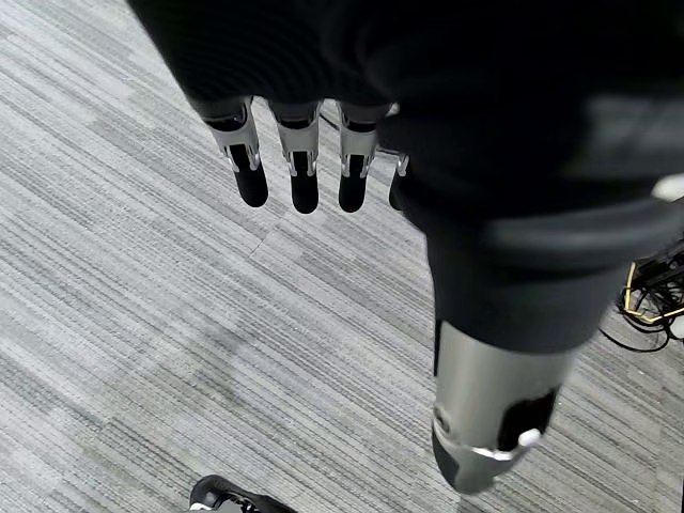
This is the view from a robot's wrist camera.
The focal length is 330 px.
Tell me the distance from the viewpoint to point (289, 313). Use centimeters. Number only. 61.2
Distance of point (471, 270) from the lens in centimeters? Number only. 6.3
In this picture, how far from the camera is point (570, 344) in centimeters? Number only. 8.2
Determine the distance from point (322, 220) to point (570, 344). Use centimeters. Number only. 64.8
